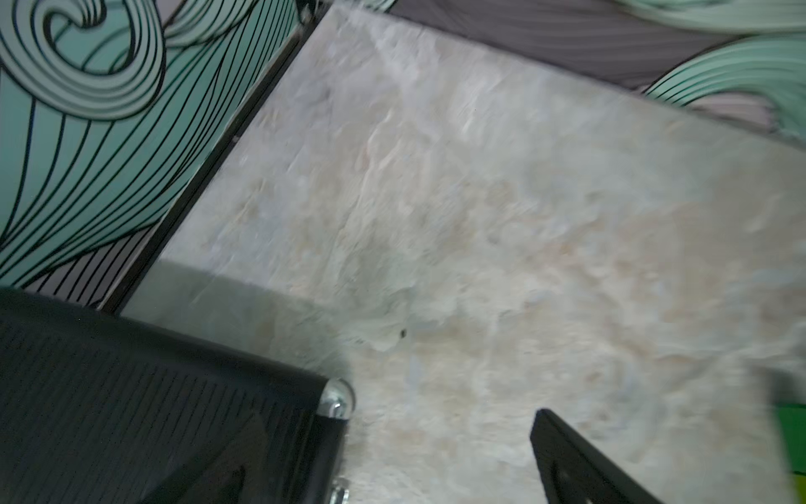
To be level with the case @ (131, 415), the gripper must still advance 0.025m.
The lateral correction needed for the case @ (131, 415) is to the left.
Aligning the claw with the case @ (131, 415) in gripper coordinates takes 0.127m to the left and 0.035m down.
